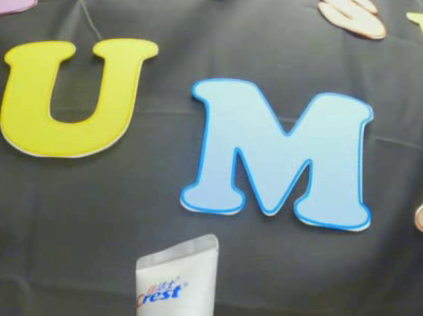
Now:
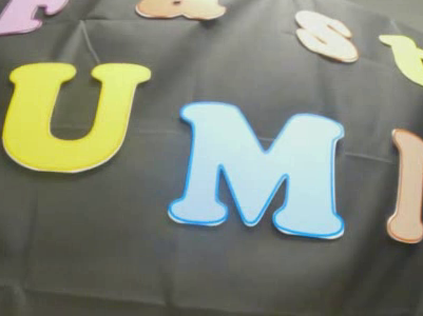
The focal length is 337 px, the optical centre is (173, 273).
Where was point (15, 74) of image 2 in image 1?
[10, 55]
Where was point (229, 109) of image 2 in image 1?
[246, 86]
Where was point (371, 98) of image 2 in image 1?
[401, 78]
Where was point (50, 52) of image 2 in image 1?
[47, 30]
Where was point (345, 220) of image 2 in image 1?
[372, 210]
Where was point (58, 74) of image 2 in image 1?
[56, 52]
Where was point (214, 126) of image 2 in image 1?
[230, 105]
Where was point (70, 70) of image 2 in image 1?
[69, 47]
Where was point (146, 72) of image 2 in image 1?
[153, 47]
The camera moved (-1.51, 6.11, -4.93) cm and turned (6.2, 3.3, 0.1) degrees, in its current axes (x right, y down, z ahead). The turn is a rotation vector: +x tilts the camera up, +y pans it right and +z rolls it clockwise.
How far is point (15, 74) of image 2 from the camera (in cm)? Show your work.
Match in image 1: (10, 55)
Lens distortion: too large to triangulate
Depth ≈ 72.0 cm
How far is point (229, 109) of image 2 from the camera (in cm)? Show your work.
Match in image 1: (246, 86)
Lens distortion: too large to triangulate
Depth ≈ 75.6 cm
